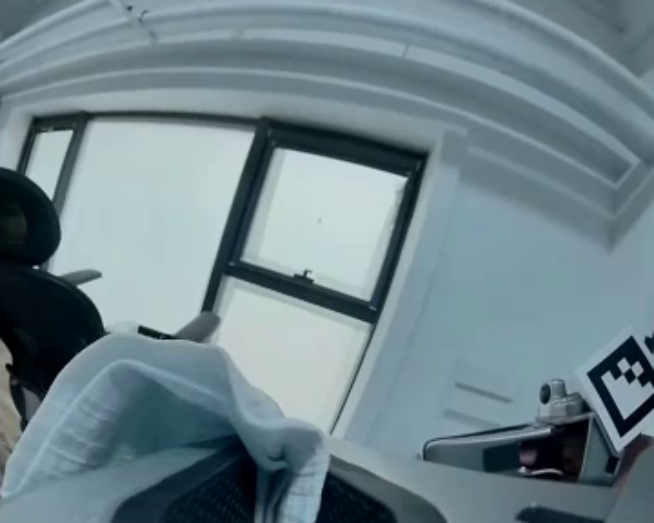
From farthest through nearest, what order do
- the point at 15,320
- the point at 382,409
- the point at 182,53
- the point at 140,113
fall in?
the point at 140,113 > the point at 182,53 > the point at 382,409 > the point at 15,320

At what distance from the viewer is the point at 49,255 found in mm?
263

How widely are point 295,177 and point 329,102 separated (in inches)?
17.87

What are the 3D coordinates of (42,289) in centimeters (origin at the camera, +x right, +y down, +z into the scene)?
(-37.7, 2.7, 24.6)

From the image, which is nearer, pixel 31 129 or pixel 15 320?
pixel 15 320

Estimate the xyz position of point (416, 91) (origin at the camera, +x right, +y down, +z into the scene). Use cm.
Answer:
(44.4, -79.5, 123.1)

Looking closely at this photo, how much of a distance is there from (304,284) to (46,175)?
100.03 inches

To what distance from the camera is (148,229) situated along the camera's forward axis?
157.1cm

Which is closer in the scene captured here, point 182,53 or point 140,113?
point 182,53

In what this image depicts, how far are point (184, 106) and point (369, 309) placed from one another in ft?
5.424

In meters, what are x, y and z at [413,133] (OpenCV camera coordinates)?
(0.427, -0.615, 1.309)

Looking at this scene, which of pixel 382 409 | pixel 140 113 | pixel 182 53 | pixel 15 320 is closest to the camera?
pixel 15 320

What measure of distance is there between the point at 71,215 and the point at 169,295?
1219 mm

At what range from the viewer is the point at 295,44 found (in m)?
1.176

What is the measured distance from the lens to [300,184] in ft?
5.060

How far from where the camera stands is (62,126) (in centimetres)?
163.0

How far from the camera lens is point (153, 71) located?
1.317 m

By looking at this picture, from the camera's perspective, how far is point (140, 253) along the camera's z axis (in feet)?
5.125

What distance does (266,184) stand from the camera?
1555 millimetres

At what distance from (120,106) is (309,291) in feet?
6.154

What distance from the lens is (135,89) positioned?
131.4cm

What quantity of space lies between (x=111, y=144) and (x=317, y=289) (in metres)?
1.913

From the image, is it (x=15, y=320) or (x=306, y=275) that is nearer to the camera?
(x=15, y=320)
